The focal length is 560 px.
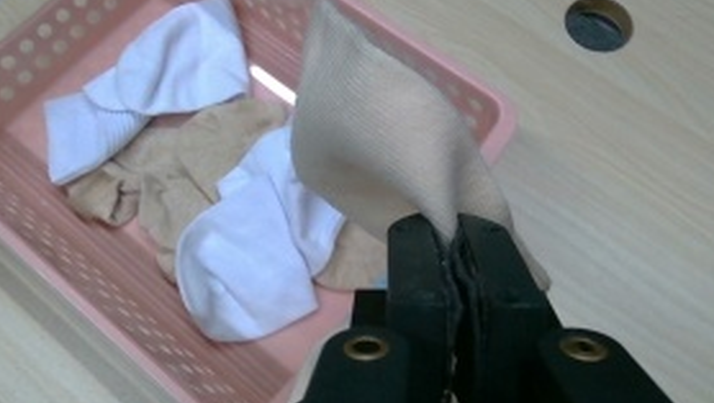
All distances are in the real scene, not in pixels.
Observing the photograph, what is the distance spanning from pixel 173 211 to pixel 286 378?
0.122m

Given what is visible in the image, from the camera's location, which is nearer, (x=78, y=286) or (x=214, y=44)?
(x=78, y=286)

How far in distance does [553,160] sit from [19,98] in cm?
35.4

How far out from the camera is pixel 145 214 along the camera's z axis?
1.121 feet

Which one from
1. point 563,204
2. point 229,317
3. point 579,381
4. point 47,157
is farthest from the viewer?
point 47,157

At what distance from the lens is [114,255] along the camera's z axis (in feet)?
1.155

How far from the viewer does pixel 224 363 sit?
0.322 meters

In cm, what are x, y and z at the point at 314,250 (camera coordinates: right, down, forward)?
(-2.4, 2.9, 32.6)

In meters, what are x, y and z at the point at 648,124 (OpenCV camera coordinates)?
(0.197, -0.052, 0.365)

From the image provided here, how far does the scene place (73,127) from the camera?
1.224 ft

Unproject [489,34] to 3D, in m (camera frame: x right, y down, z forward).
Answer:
(0.095, -0.119, 0.397)

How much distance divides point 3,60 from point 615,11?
0.416m

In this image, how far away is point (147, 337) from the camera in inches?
10.99

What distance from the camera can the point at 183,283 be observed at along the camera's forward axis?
1.030ft

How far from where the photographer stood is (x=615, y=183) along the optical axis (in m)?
0.352

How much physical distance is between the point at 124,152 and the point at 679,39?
38.9 cm

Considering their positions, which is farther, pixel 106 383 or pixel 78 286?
pixel 106 383

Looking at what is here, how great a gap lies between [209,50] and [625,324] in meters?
0.321

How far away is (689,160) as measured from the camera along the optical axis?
354 mm

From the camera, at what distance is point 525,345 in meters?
0.073

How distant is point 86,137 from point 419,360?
1.133 ft

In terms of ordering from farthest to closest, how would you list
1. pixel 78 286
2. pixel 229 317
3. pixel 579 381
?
pixel 229 317, pixel 78 286, pixel 579 381
